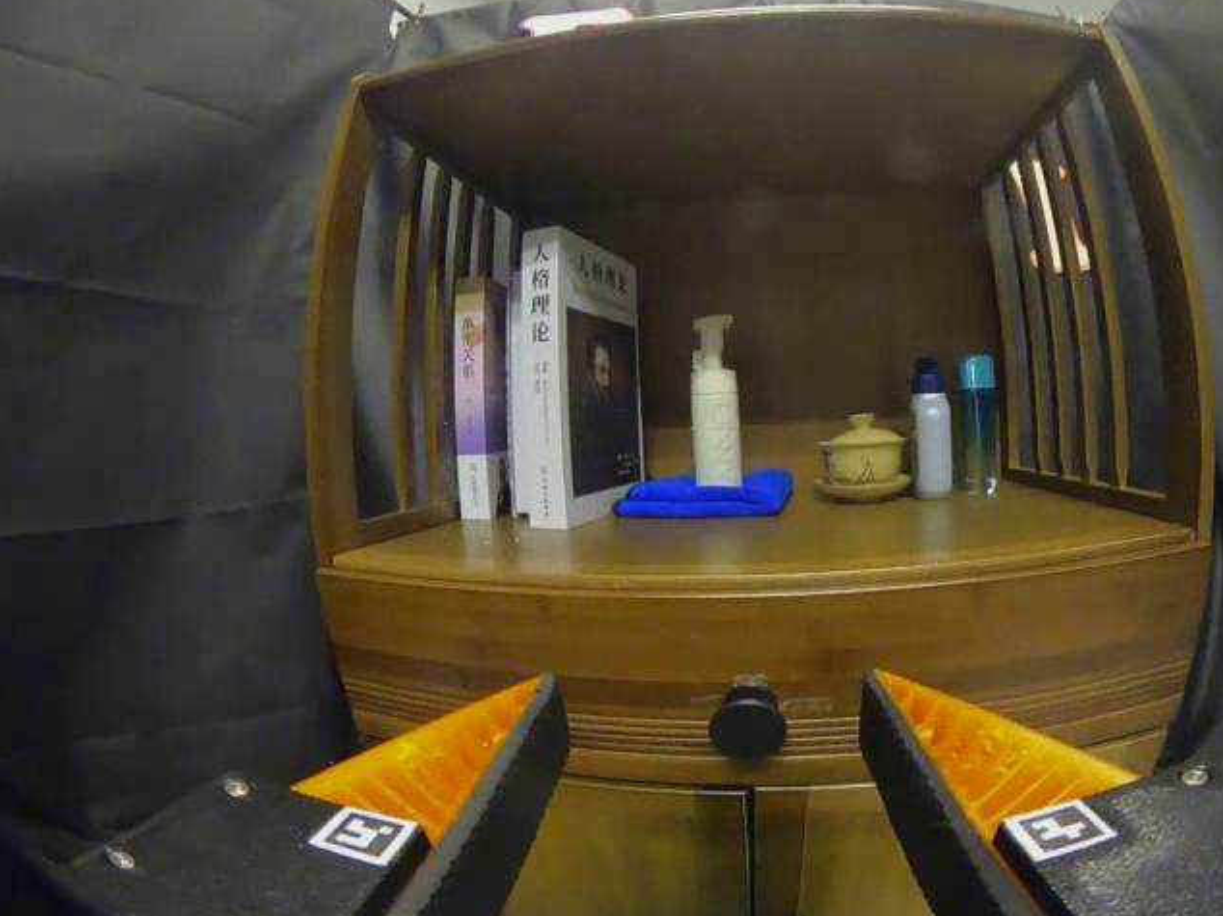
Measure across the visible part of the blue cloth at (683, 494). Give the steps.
Actual span ≈ 13.7 cm
Edges: (625, 496), (791, 491)
Span in pixels = √((791 − 625)² + (496 − 491)²) = 166 px
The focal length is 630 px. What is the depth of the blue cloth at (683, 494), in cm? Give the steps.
Depth = focal length × actual span ÷ span in pixels = 630 × 13.7 ÷ 166 = 52.0 cm
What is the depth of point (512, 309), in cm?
50.6
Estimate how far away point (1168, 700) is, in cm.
26.0
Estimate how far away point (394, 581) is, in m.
0.32
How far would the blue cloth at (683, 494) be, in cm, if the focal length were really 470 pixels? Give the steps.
Depth = focal length × actual span ÷ span in pixels = 470 × 13.7 ÷ 166 = 38.8 cm
